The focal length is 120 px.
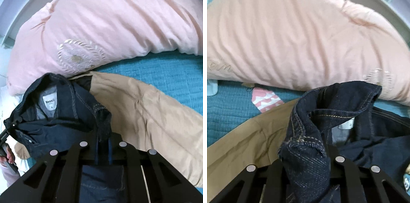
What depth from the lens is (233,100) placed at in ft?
0.781

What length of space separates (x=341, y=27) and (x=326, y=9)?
55 millimetres

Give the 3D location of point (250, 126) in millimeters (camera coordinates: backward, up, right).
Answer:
(-205, -47, -112)

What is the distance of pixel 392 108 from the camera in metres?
0.433

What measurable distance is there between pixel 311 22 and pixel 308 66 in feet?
0.298

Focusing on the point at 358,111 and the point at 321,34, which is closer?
the point at 358,111

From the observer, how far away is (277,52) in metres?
0.189

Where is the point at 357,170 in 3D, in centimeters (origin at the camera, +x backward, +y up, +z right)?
(-6.2, -4.4, 3.2)

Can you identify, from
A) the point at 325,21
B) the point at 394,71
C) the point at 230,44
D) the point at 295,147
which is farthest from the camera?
the point at 394,71

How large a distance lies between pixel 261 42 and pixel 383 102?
0.476m

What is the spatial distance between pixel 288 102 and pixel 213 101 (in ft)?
0.631

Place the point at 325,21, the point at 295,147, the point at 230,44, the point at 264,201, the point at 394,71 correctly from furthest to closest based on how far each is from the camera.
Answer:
the point at 394,71 → the point at 325,21 → the point at 230,44 → the point at 295,147 → the point at 264,201

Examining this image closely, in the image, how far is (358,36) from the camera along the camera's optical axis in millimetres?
232

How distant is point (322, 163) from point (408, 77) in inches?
16.25

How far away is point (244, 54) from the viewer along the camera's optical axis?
0.173 m

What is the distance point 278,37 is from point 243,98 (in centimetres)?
16.3

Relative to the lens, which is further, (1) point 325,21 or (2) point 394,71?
(2) point 394,71

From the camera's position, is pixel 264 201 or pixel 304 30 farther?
pixel 304 30

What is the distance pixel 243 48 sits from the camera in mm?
167

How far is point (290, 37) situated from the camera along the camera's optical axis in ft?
0.603

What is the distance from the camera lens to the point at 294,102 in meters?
0.269

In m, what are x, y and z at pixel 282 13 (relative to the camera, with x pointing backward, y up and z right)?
(-0.168, 0.164, -0.049)

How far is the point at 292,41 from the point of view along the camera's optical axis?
0.618ft
